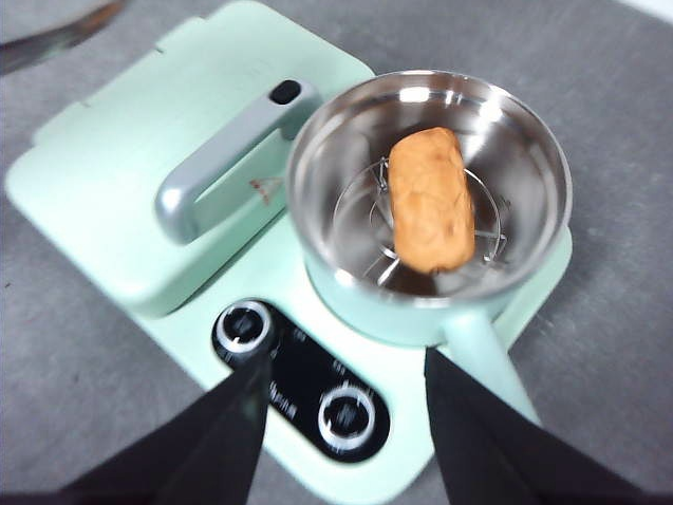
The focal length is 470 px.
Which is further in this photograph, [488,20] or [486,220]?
[488,20]

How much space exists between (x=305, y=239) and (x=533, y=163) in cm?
13.3

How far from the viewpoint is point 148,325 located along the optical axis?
1.049 feet

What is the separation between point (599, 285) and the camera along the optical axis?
14.61 inches

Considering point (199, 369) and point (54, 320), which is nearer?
point (199, 369)

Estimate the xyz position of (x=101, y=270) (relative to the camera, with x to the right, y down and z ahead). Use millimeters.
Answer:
(-148, 12, 305)

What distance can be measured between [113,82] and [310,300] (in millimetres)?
239

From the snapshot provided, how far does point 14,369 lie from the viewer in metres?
0.367

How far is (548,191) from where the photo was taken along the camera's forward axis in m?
0.253

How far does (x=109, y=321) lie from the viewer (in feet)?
1.248

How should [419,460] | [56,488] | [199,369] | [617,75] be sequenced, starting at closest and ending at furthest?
[419,460] → [199,369] → [56,488] → [617,75]

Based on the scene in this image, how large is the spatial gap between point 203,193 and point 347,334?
128 mm

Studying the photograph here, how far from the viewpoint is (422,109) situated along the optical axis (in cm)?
29.1

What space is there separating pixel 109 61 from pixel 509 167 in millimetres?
437

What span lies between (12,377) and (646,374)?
46.8 cm

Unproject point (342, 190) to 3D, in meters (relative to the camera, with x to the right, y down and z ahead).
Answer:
(0.004, -0.039, 0.296)

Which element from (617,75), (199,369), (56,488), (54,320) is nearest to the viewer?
(199,369)

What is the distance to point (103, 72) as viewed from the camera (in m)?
0.501

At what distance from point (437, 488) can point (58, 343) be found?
300 mm

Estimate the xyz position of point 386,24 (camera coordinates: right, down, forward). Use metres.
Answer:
(0.053, -0.243, 0.509)

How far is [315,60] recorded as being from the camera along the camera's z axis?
37.0 cm

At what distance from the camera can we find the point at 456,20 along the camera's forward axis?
50.7 cm

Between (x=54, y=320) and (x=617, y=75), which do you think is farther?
(x=617, y=75)
